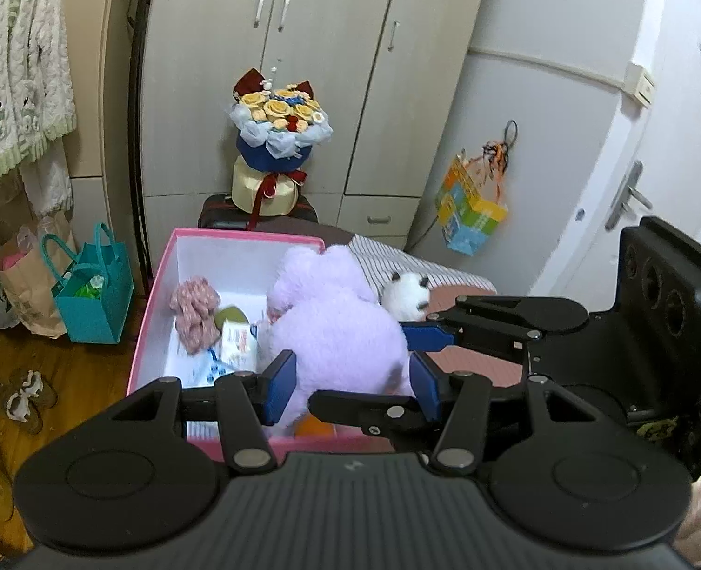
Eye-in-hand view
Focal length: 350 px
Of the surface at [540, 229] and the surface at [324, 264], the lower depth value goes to the surface at [324, 264].
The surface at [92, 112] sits seventy-eight centimetres from the camera.
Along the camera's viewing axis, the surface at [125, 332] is one hundred eleven centimetres out.
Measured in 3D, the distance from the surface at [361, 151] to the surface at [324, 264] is one hundred six centimetres.
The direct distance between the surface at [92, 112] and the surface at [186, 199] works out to forty-seven centimetres.
